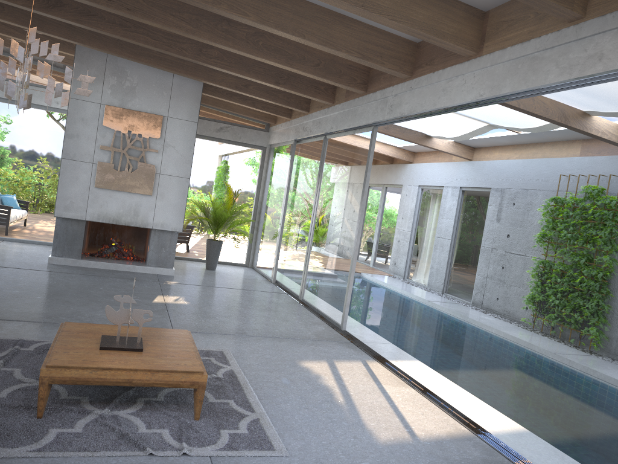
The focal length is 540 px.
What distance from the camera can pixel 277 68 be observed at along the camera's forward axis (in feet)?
25.4

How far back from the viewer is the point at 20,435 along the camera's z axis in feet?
10.3

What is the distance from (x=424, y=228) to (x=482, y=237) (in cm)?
238

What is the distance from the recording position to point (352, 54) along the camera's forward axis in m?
5.61

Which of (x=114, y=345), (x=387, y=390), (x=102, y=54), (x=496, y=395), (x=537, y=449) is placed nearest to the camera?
(x=114, y=345)

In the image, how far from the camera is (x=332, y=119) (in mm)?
8120

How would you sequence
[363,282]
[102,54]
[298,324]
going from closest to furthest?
[298,324] < [102,54] < [363,282]

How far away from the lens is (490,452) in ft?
12.9

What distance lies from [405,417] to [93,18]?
6.11m

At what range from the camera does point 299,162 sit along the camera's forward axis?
9.88 metres

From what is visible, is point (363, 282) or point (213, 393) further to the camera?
point (363, 282)

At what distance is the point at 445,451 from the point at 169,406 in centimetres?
201

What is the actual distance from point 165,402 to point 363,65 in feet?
15.9

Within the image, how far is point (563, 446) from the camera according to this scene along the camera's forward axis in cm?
445

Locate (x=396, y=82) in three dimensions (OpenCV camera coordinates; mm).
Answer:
(1015, -1726, 6184)

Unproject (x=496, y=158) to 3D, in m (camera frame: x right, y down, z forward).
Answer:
(3.92, -1.53, 11.17)

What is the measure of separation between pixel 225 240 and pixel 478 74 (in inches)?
311

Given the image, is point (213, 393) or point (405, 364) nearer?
point (213, 393)

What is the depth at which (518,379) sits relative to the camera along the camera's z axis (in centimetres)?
631

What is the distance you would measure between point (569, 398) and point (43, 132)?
9.92 metres

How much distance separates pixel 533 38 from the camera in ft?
13.4

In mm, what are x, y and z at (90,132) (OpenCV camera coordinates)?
(-3545, -1619, 8673)

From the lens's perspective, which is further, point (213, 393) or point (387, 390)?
point (387, 390)
